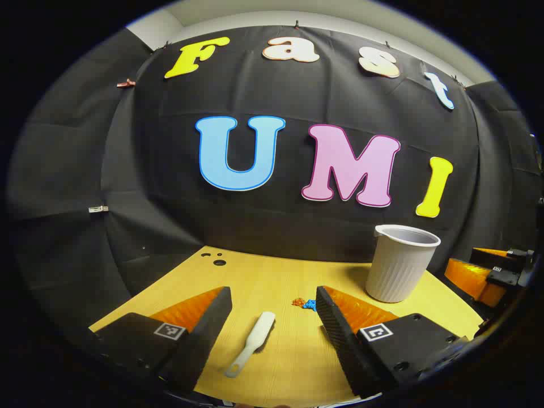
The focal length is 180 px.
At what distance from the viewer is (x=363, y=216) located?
62.5 centimetres

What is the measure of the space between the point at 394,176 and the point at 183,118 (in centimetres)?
83.9

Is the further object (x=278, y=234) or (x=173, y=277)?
(x=278, y=234)

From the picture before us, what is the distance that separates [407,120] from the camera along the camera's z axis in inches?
19.21

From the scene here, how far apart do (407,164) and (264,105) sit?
580 mm

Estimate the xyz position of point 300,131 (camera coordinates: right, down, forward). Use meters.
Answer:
(0.094, -0.278, 0.559)

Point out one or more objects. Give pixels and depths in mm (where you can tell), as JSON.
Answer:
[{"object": "trash", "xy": [301, 302], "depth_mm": 449}, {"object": "desk", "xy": [284, 278], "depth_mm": 592}, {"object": "broom", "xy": [253, 343]}, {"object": "bin", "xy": [400, 264], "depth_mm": 368}]

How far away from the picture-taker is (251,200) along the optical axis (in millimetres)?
653

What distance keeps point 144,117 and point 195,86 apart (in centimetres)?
28.4

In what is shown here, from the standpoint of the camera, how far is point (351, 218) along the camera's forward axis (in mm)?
635

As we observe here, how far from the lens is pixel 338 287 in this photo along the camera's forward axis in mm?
528

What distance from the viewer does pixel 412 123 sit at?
489mm

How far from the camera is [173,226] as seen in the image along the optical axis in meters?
0.72

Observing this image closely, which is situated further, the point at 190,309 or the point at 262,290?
the point at 262,290

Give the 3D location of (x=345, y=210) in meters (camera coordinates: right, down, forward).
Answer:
(0.270, 0.026, 0.628)

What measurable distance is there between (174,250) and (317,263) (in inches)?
25.78

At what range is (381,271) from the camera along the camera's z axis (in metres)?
0.43

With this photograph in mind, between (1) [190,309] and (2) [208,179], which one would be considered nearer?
(1) [190,309]
